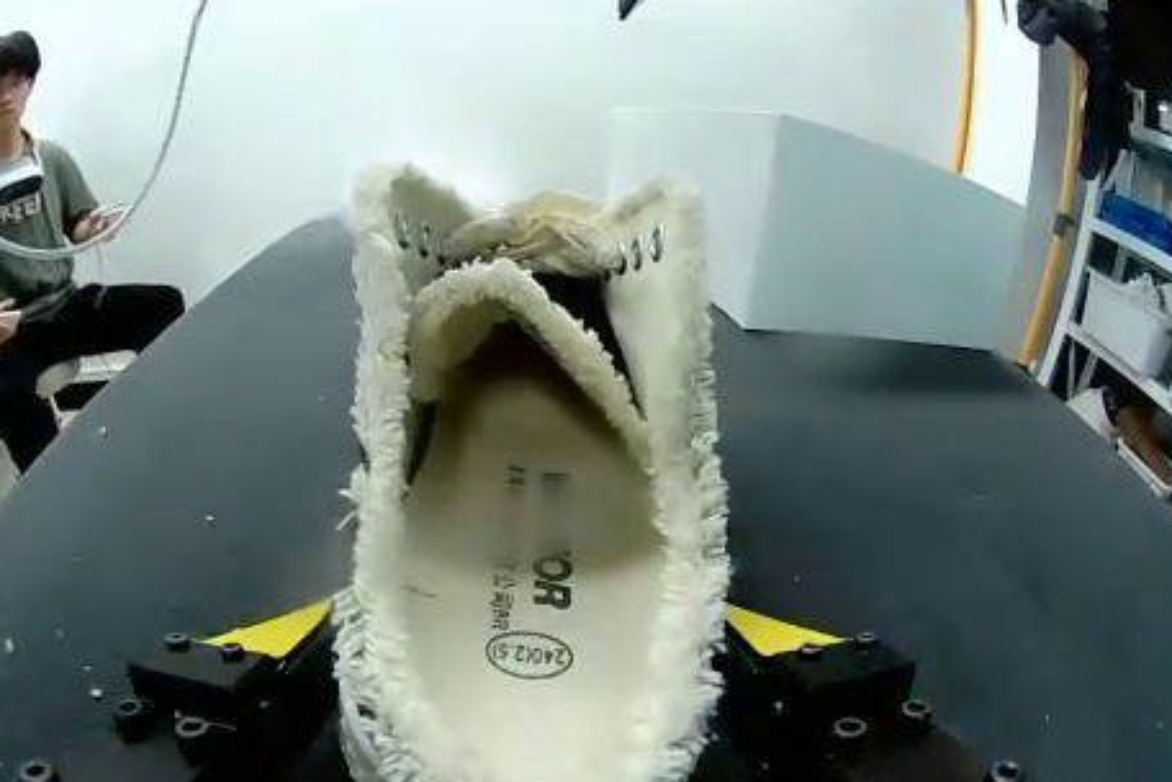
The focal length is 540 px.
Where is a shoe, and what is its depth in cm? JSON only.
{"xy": [533, 608], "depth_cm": 11.2}
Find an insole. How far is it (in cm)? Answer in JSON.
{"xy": [533, 544], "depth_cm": 13.0}
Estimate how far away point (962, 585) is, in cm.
13.9
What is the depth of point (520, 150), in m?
1.36
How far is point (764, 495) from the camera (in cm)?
18.4
